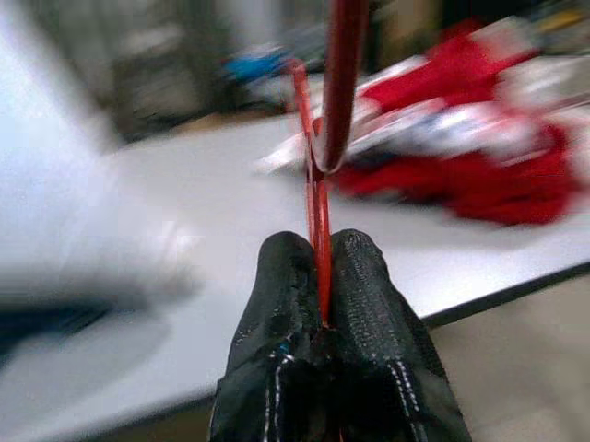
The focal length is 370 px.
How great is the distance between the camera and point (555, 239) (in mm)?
333

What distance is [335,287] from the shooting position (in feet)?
0.24

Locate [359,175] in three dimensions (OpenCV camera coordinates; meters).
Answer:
(0.069, -0.050, 0.411)

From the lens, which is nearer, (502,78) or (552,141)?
(552,141)

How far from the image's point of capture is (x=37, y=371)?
0.26 m

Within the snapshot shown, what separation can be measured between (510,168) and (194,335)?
32.5 cm

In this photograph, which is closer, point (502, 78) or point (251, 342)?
point (251, 342)

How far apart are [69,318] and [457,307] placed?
0.30 meters

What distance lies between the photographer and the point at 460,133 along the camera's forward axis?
0.36m

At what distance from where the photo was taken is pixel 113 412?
0.746 ft

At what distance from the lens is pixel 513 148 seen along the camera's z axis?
14.20 inches

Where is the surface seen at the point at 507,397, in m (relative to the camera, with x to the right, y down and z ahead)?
(0.539, 0.452, 0.949)

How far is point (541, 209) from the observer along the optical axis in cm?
35.8

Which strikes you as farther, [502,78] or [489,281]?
[502,78]

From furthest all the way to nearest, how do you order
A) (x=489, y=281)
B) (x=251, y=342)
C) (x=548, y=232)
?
(x=548, y=232), (x=489, y=281), (x=251, y=342)

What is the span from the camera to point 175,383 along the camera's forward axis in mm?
241

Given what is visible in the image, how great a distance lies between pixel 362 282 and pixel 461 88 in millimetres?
471

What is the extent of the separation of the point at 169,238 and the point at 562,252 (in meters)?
0.34

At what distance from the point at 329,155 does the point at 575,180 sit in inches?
16.61

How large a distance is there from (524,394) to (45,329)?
1.08m

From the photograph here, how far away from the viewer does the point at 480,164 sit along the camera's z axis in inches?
14.02

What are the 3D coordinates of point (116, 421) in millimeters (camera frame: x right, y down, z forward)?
(-108, 120, 222)

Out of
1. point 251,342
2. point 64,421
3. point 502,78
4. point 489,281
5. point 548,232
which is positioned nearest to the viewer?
point 251,342
